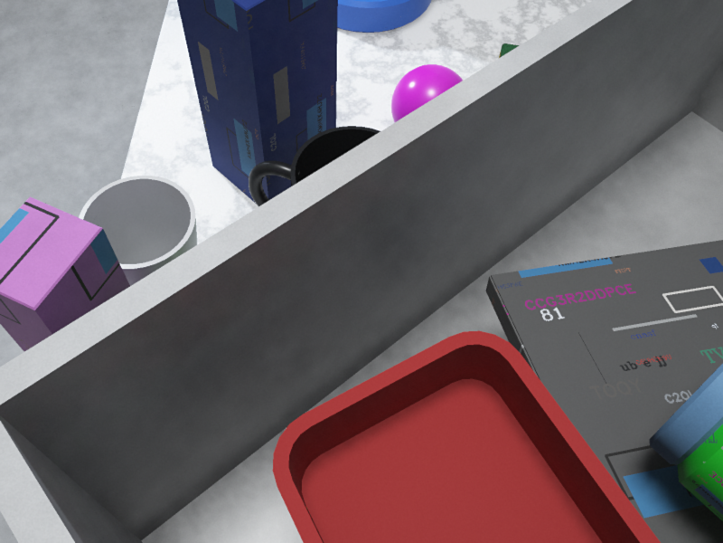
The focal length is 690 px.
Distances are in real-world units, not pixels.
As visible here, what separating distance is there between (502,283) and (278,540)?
206 mm

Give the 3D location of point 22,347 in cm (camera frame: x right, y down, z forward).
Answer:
(-17.8, 3.9, 36.1)

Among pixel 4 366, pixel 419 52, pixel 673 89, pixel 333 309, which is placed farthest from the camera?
pixel 419 52

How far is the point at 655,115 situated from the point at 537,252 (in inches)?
5.84

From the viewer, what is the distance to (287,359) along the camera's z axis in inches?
14.93

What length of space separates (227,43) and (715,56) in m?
0.391

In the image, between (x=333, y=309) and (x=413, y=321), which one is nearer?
(x=333, y=309)

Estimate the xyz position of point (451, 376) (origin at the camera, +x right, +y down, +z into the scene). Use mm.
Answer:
(43, 50, 329)

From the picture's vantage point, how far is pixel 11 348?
1.165 meters

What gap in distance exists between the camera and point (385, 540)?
300 mm

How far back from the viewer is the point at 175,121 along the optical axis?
23.74 inches

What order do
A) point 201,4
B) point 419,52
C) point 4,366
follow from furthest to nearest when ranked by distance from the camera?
1. point 419,52
2. point 201,4
3. point 4,366

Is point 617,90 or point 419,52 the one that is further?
point 419,52

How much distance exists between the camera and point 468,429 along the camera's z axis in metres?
0.324

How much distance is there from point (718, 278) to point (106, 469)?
0.361 meters

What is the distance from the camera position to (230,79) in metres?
0.454

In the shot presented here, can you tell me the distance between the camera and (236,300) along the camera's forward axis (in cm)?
29.5

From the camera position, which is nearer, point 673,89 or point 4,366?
point 4,366

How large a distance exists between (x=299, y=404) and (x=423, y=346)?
0.337 feet

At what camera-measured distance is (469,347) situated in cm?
30.7

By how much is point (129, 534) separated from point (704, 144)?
0.551 m

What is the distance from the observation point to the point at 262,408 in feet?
1.325

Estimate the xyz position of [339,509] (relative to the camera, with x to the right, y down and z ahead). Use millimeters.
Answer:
(-10, 106, 309)
